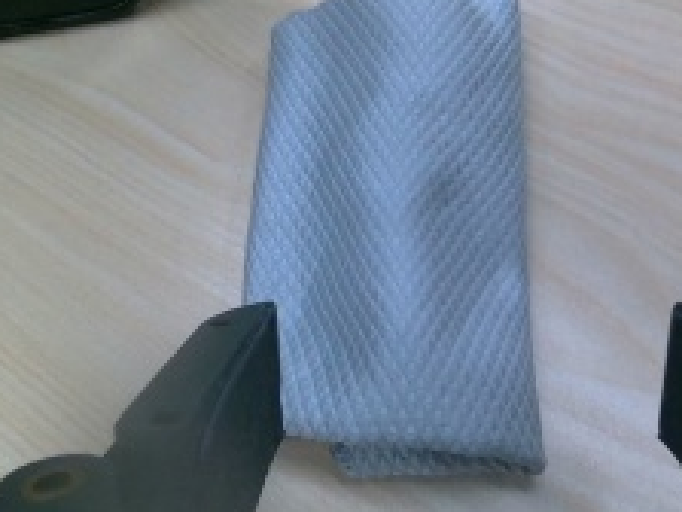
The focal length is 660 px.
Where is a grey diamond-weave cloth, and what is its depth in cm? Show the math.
Position in the image: (388, 208)
Endpoints: (250, 228), (520, 213)
Span in pixels = √((520 - 250)² + (228 - 213)²) = 270 px
True span ≈ 6.6 cm
Distance from the camera = focal length × true span / span in pixels = 660 × 6.6 / 270 = 16.1 cm
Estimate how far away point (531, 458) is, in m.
0.134
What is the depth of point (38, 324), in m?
0.164
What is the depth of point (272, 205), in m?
0.164
